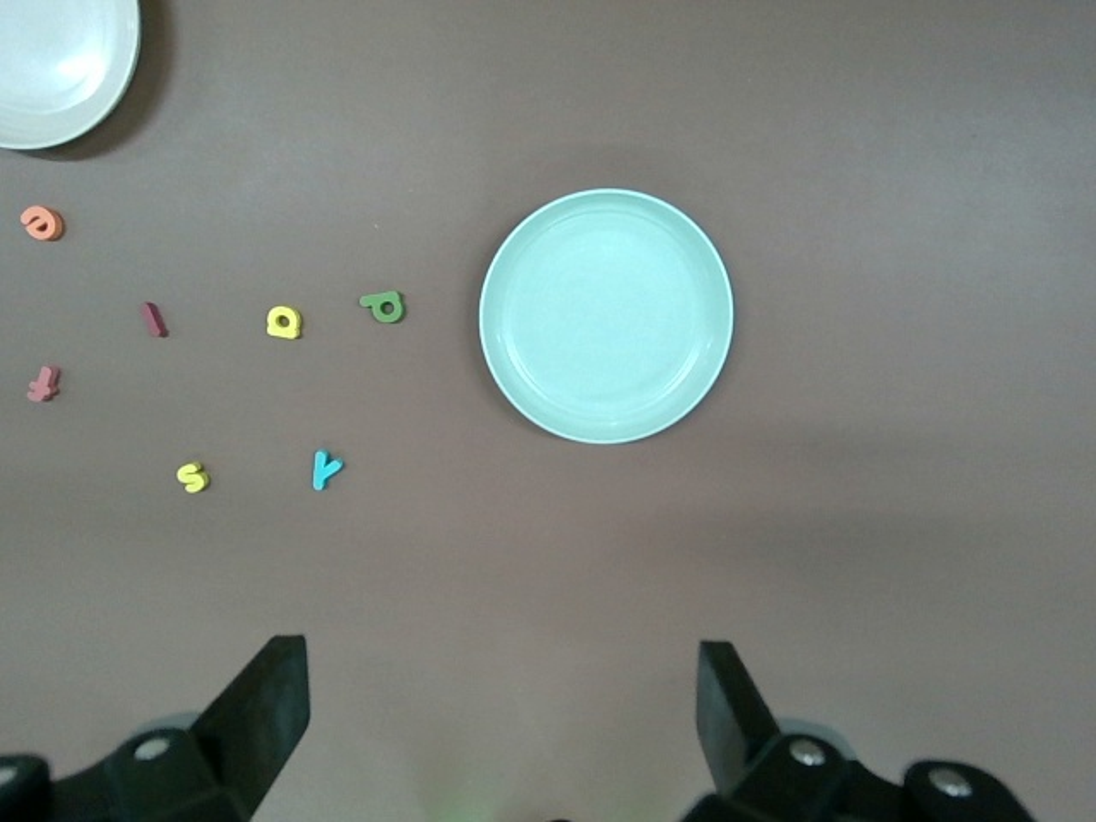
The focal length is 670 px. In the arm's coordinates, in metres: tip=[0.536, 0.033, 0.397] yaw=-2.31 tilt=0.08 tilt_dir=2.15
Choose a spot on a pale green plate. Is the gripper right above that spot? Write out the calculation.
Pale green plate: at (607, 317)
Going straight down, the gripper lands at: (543, 395)
Gap right in the image ~ 0.053 m
Gap up in the image ~ 0.062 m
Image right, in the arm's axes = (cos(yaw), sin(yaw)) = (cos(-2.31), sin(-2.31)) = (-0.674, -0.739)
Image up, in the arm's axes = (-sin(yaw), cos(yaw)) = (0.739, -0.674)
Move = gap right * image right + gap up * image up = 0.053 * (-0.674, -0.739) + 0.062 * (0.739, -0.674) = (0.010, -0.081) m
New position = tip + move = (0.536, 0.033) + (0.010, -0.081) = (0.546, -0.048) m
Length of the move = sqrt(0.010**2 + (-0.081)**2) = 0.082 m
Lined up (within 0.02 m)? 0.082 >= 0.02, so no
